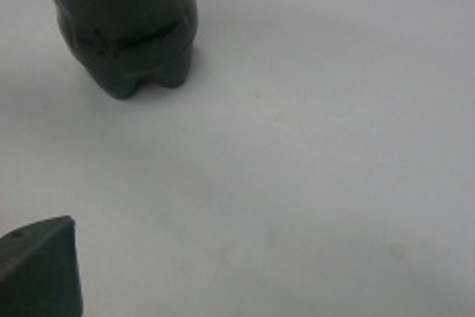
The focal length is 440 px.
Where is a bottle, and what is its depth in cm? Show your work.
Position in the image: (126, 11)
Edge pixels: (61, 29), (195, 29)
Span in pixels = 195 − 61 = 134 px
Actual span ≈ 5.5 cm
Distance = focal length × actual span ÷ span in pixels = 440 × 5.5 ÷ 134 = 18.1 cm
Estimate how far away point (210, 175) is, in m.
0.181
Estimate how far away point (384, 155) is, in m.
0.183
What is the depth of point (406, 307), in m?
0.149
